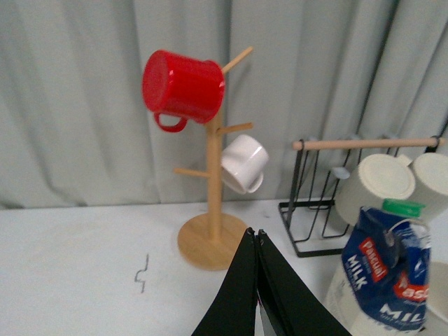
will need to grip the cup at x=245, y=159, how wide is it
I'd put it at 8.4 centimetres.

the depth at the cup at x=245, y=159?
It's about 41.3 centimetres away.

